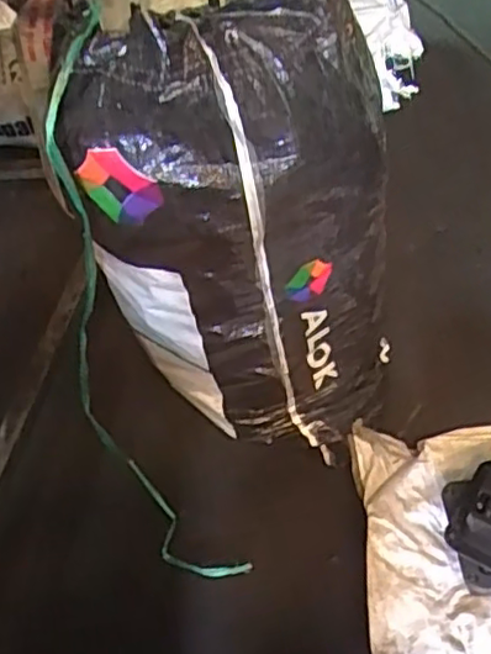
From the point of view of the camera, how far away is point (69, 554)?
93.8cm

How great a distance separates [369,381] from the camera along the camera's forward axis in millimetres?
954

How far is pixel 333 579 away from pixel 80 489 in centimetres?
34.3

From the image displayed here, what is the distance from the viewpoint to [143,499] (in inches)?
36.99

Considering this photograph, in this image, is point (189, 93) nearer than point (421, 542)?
Yes

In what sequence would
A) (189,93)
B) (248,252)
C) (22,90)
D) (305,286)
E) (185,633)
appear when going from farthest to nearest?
(22,90), (185,633), (305,286), (248,252), (189,93)

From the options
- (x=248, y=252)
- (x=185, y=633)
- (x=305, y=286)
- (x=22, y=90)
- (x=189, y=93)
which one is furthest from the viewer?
(x=22, y=90)

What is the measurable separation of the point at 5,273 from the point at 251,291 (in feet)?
2.410

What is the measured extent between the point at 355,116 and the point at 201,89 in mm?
173

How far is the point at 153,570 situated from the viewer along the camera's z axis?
913mm

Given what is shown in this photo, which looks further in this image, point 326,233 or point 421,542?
point 421,542

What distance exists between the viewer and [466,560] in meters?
0.788

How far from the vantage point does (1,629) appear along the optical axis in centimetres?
90.5

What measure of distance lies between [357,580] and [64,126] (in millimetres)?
594

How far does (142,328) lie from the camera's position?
0.888 metres

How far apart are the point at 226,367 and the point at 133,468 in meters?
0.210

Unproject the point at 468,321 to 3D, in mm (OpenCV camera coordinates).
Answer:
(342, -9, 1096)

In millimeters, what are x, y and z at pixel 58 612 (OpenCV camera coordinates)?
(-231, 353, 911)

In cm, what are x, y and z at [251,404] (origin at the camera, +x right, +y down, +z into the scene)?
(0.7, 9.4, 88.6)

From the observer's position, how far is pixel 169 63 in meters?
0.579

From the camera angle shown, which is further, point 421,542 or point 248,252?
point 421,542

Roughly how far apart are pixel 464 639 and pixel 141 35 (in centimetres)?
69.2

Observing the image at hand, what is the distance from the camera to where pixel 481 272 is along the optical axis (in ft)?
3.793
